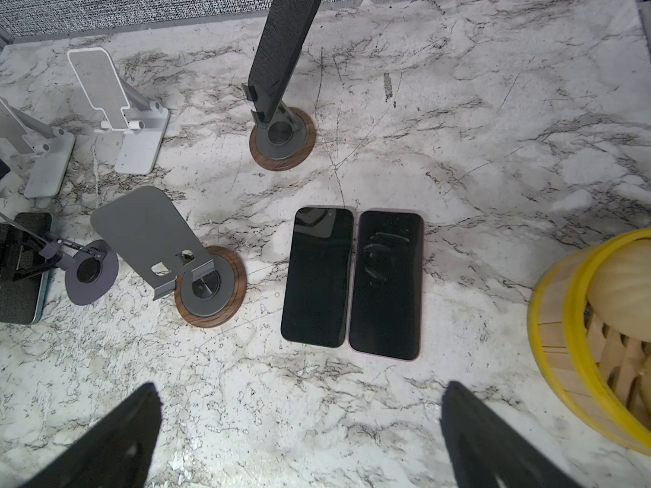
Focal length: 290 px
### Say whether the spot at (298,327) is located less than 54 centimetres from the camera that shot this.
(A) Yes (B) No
(A) Yes

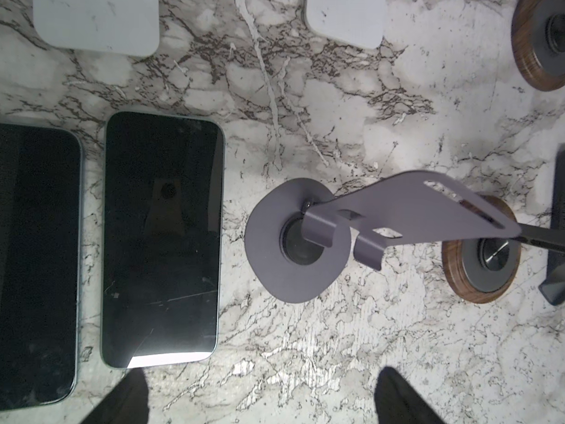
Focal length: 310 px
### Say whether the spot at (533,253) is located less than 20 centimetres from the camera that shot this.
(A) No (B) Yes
(A) No

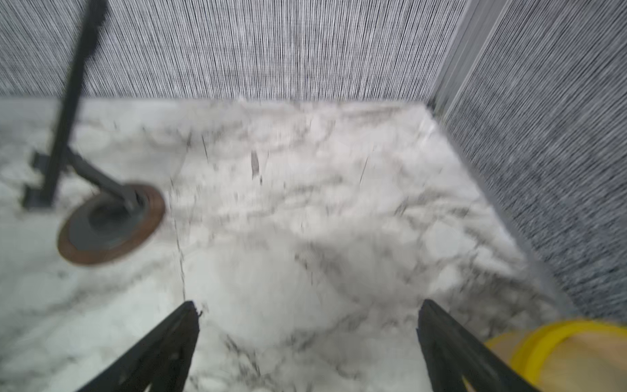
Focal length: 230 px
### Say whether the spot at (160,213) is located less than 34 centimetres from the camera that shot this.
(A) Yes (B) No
(A) Yes

